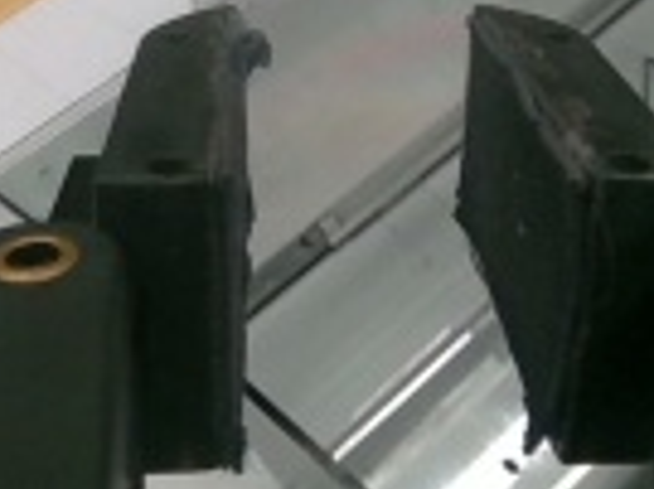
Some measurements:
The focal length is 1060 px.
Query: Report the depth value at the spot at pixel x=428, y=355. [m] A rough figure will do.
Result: 0.22 metres
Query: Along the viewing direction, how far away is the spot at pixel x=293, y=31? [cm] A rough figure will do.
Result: 30 centimetres
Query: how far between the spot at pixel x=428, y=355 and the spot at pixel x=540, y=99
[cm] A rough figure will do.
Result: 13 centimetres
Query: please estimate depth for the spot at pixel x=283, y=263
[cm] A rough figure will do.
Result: 19 centimetres
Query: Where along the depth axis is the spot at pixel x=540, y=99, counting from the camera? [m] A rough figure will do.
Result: 0.09 metres
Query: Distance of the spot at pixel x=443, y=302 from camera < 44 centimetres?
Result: yes
